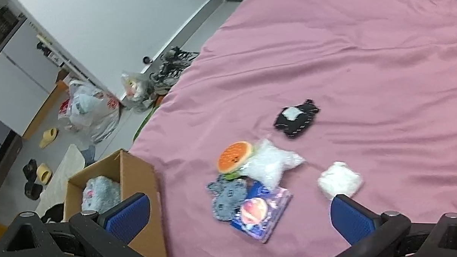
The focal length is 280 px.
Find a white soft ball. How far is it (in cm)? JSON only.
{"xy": [340, 181], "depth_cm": 29.0}
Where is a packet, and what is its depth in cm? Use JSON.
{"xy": [262, 213], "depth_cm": 32.7}
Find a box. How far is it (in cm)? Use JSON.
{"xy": [141, 177], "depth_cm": 41.4}
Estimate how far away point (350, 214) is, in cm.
10.6
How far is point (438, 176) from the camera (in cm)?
25.3
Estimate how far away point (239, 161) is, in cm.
38.0
